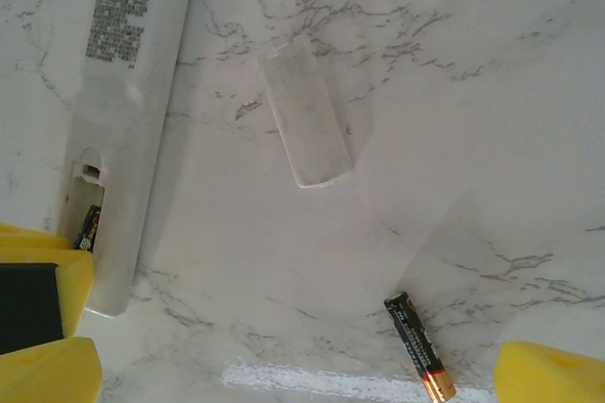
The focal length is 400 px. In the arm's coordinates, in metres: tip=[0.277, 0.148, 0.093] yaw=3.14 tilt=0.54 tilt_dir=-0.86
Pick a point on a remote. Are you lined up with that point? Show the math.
Remote: pixel (132, 109)
Where the gripper would land: (370, 285)
Error right in the image ≈ -0.105 m
Error up in the image ≈ 0.077 m
Image right, in the arm's axes = (cos(yaw), sin(yaw)) = (cos(3.14), sin(3.14)) = (-1.000, 0.002)
Image up, in the arm's axes = (-sin(yaw), cos(yaw)) = (-0.002, -1.000)
Move = error right × image right + error up × image up = -0.105 × (-1.000, 0.002) + 0.077 × (-0.002, -1.000) = (0.105, -0.077) m
New position = tip + move = (0.277, 0.148) + (0.105, -0.077) = (0.382, 0.071) m
Length of the move = √(0.105² + (-0.077)²) = 0.130 m
Lined up (within 0.02 m)? 0.130 ≥ 0.02, so no
